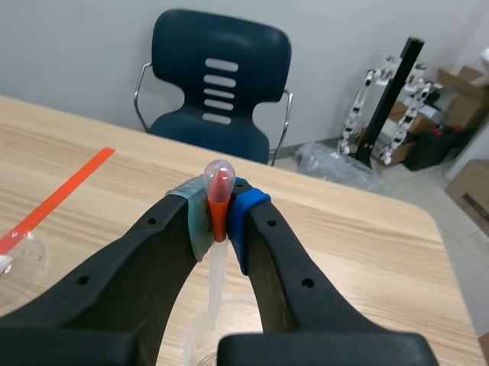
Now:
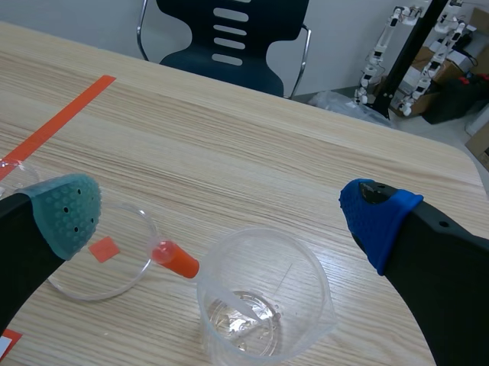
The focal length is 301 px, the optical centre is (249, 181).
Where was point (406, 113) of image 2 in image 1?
[387, 162]
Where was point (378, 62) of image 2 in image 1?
[357, 117]
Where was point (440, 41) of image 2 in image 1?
[412, 97]
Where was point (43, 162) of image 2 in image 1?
[48, 231]
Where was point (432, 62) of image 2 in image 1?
[406, 116]
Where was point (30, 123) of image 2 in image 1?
[37, 195]
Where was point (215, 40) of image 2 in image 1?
[206, 101]
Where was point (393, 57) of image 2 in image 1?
[370, 112]
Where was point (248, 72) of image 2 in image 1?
[236, 130]
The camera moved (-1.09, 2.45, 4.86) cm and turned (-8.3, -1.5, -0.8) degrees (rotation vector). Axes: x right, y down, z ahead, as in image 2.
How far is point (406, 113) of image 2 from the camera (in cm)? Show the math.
In image 1: (387, 162)
Lens distortion: small
With the camera's turn undone = (387, 162) rotated by (8.3, 1.5, 0.8) degrees = (400, 119)
Shift in x = 400 - 406 = -6 px, too small to triangulate
Depth by eye ≈ 156.5 cm
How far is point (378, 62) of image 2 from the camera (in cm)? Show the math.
In image 1: (357, 117)
Lens distortion: small
With the camera's turn undone = (357, 117) rotated by (8.3, 1.5, 0.8) degrees = (372, 70)
Shift in y = 70 - 62 = 8 px, too small to triangulate
Depth by eye ≈ 146.4 cm
